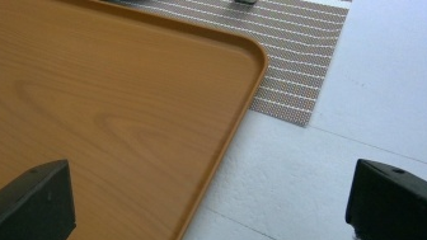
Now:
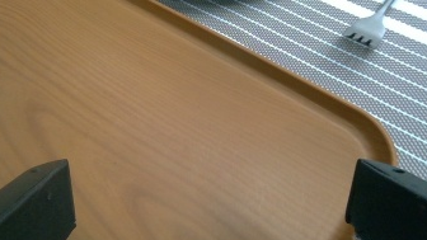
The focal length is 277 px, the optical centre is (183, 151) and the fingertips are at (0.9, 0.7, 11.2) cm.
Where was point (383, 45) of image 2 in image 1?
[259, 2]
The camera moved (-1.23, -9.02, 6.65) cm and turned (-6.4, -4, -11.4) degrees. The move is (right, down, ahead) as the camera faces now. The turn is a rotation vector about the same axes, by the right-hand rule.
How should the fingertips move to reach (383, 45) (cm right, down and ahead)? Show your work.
Match in image 1: (259, 2)
Lens distortion: small
Without the rotation = (259, 2) rotated by (6.4, 4, 11.4) degrees = (320, -23)
Parallax in y = -23 − 45 = -68 px
Pixels from centre = -23 − 151 = -174 px
Depth = (focal length × move down − pixels from centre × move ahead) / parallax = (277 × (-9.02) − (-174) × 6.65) / (-68) = (-2498.54 − (-1157.1)) / (-68) = -1341.44 / (-68) = 19.7 cm
Right of the camera ≈ 14.4 cm
Down from the camera ≈ -7.6 cm
Offset = (right, down, depth) − fingertips = (14.4, -7.6, 19.7) − (0.9, 0.7, 11.2) = (13.5, -8.3, 8.5) cm
Would the fingertips close on that exact spot? no
